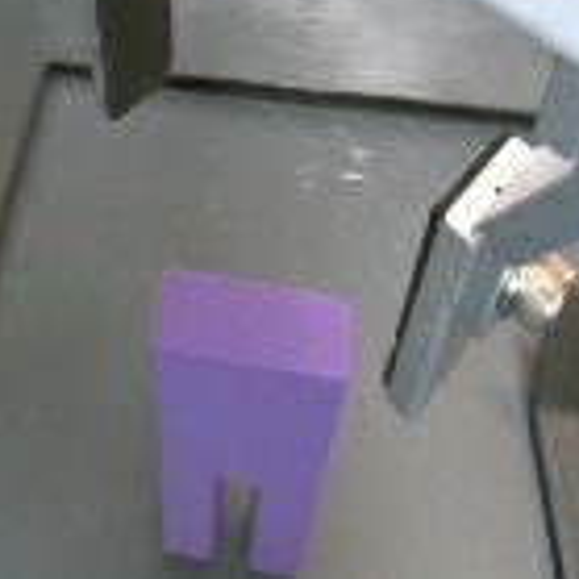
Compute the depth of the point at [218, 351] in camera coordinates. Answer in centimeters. 16.8
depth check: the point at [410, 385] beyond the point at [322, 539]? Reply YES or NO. NO
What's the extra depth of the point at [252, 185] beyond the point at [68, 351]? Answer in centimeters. 6.4
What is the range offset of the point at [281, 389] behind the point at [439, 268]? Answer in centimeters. 5.5
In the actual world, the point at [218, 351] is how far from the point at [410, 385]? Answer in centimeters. 5.3
